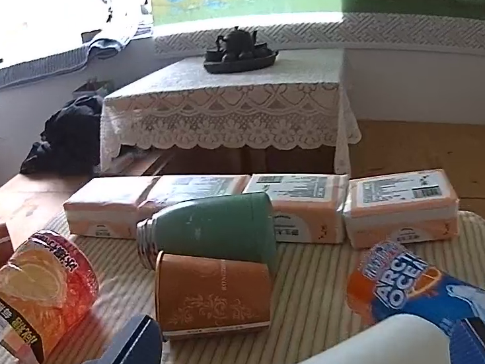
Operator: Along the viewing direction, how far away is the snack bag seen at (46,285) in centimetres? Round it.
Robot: About 27 cm.
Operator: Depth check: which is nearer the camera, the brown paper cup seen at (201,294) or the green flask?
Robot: The brown paper cup.
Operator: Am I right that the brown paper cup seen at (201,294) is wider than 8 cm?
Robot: No.
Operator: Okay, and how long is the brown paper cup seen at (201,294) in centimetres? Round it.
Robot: About 8 cm.
